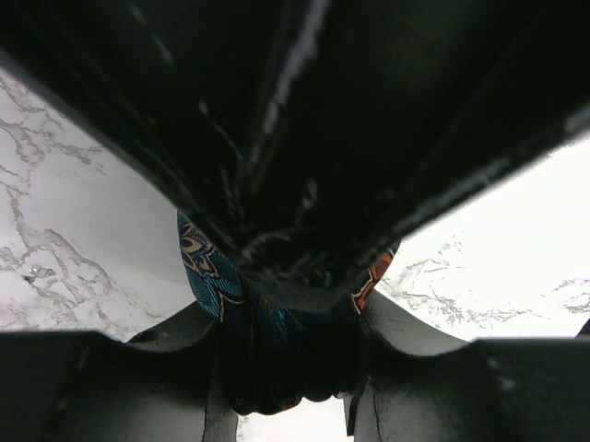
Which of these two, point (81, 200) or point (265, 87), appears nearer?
point (265, 87)

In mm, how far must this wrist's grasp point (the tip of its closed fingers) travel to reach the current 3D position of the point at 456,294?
85

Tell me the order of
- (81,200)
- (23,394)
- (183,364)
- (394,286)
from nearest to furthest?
(23,394) < (183,364) < (81,200) < (394,286)

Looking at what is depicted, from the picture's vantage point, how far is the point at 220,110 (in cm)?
4.2

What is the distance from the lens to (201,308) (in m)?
0.09

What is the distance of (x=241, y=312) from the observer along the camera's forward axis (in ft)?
0.31

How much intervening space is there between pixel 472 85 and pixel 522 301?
0.18 m

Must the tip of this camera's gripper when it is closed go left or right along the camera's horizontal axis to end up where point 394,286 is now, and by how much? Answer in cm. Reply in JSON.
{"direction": "right", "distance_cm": 4.6}

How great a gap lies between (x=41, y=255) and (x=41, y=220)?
0.050 ft

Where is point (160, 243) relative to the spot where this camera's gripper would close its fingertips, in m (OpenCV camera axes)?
(-0.056, -0.010, 0.000)

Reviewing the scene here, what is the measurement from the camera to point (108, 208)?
14.2 centimetres

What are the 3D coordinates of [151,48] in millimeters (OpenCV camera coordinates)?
(-15, -18, 37)

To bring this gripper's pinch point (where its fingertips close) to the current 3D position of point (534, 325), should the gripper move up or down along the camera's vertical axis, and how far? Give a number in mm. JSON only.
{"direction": "down", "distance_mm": 36}

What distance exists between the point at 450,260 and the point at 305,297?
12.1 centimetres

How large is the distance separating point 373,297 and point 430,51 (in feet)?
0.25

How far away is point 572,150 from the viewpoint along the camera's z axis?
15.9cm

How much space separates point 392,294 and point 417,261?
19 mm

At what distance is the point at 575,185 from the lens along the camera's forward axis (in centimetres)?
16.5

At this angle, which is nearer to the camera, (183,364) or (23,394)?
(23,394)

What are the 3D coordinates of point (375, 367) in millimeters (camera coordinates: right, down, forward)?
(15, 28, 70)

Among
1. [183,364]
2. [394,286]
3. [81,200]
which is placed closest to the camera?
[183,364]

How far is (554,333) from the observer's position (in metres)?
0.19

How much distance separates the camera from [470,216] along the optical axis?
163 millimetres

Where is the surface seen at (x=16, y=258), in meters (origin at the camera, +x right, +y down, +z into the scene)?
(-0.114, 0.015, 0.144)

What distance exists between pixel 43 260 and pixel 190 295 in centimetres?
6.0

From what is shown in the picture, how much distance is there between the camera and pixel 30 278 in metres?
0.15
